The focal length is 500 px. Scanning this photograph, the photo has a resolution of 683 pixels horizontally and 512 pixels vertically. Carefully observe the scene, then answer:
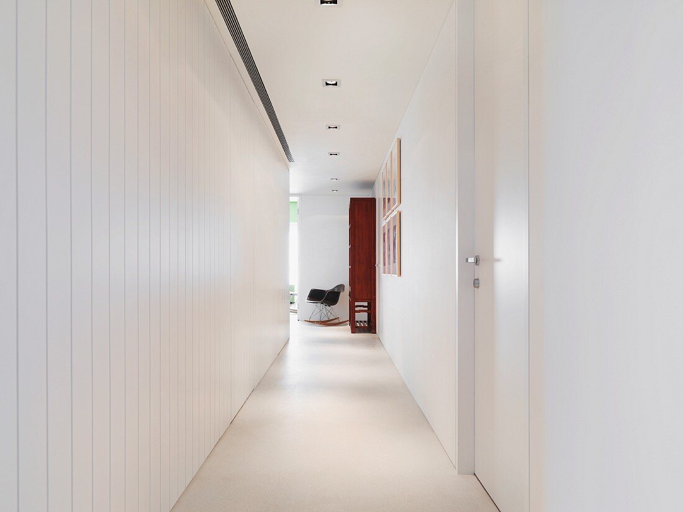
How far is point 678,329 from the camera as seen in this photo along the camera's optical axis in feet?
3.49

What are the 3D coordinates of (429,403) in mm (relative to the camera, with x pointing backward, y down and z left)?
(-3656, 1067, -642)

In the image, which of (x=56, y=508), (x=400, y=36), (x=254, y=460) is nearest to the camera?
(x=56, y=508)

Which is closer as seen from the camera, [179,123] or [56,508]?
[56,508]

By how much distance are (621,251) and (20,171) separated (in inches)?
58.4

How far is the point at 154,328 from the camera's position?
2.10 metres

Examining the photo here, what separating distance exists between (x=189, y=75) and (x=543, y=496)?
8.16 feet

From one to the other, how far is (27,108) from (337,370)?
4695 mm

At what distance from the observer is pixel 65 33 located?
1.39 meters

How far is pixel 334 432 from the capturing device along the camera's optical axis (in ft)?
11.3

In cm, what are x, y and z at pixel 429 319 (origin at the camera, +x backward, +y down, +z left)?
(-372, 47, -65)

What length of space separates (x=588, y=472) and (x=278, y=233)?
226 inches

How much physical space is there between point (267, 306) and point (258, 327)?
690mm

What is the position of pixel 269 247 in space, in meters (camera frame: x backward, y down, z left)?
(-5.95, -0.10, 0.85)

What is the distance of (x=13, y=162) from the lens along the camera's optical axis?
46.1 inches

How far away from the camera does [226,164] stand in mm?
3525

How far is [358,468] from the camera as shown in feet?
9.17

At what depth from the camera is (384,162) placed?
24.8 ft

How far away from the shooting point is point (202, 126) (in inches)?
113

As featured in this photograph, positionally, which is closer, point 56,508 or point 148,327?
point 56,508

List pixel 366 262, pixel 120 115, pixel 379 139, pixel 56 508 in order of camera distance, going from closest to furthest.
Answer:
pixel 56 508
pixel 120 115
pixel 379 139
pixel 366 262

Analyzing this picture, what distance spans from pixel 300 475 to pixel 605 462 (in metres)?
1.76
